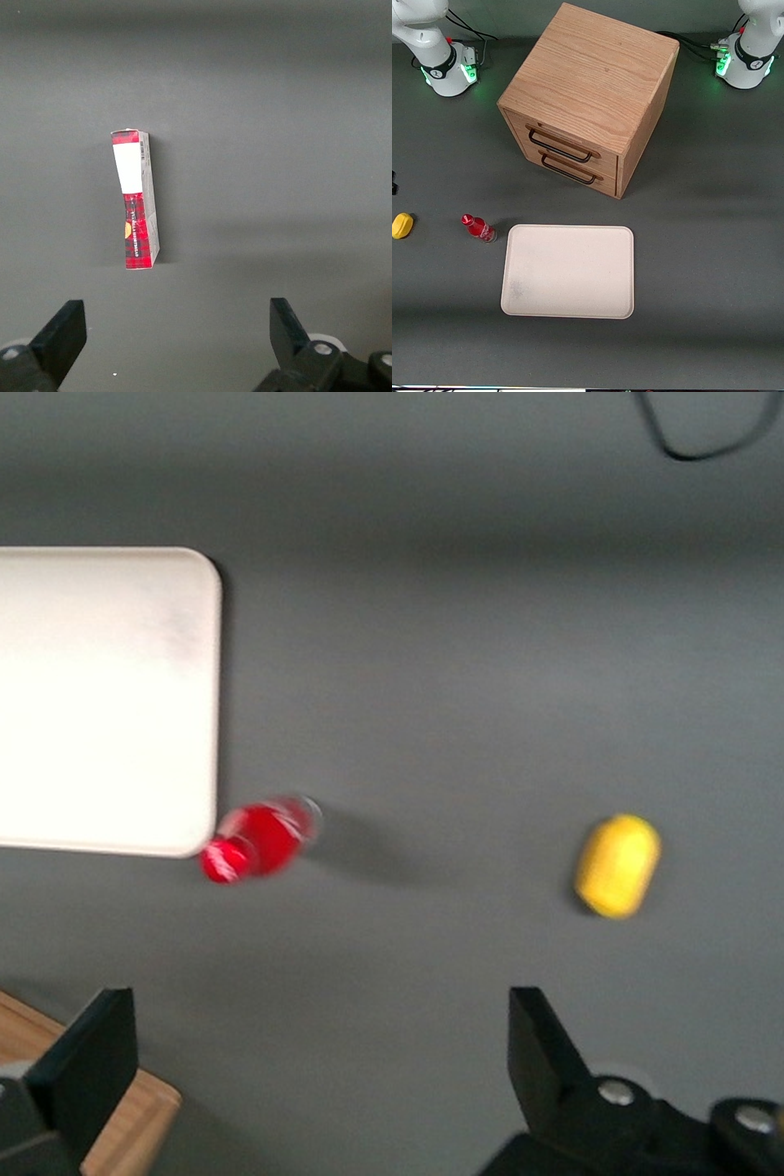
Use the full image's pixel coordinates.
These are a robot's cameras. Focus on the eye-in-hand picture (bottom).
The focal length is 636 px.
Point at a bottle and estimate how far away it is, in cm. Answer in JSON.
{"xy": [250, 841], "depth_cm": 40.5}
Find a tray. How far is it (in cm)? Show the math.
Location: (17, 696)
Endpoints: (18, 845), (21, 549)
Size in pixels = sqrt((21 - 18)**2 + (845 - 549)**2) = 296 px
Actual size ~ 26.4 cm
Depth = focal length * actual size / size in pixels = 636 * 26.4 / 296 = 56.7 cm
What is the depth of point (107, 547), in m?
0.548
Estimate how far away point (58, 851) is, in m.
0.568
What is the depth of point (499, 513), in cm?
51.7
